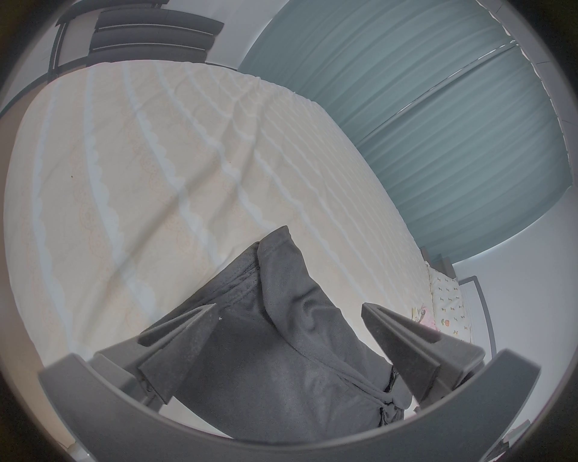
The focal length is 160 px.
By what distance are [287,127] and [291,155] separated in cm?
14.2

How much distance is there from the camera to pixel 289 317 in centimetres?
15.6

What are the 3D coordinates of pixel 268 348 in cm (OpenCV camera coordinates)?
(-1.9, 11.5, 13.1)

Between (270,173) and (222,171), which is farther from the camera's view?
(270,173)

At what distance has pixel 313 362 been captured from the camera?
149 mm

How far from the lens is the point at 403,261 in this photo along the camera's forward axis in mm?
597

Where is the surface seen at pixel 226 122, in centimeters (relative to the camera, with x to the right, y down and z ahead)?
(-11.1, -19.8, 23.7)

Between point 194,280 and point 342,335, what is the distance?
20.2cm

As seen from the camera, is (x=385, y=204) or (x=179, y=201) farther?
(x=385, y=204)

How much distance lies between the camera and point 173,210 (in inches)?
5.41

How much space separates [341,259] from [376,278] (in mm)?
152

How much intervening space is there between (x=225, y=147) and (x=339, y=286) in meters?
0.29

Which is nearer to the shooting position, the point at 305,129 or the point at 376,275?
the point at 376,275

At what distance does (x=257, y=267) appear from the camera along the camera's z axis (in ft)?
0.55

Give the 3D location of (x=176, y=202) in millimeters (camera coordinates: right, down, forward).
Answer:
(-116, -29, 140)

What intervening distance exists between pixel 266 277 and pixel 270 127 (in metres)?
0.35

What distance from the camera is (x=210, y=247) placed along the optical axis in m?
0.15

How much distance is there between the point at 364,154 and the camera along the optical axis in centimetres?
128.2

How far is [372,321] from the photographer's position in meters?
0.07

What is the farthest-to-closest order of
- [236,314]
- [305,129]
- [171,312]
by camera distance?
[305,129] → [236,314] → [171,312]

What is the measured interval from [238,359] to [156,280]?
9.9 centimetres

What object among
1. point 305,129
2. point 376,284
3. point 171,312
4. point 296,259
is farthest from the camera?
point 305,129

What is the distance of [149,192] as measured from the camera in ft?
0.41
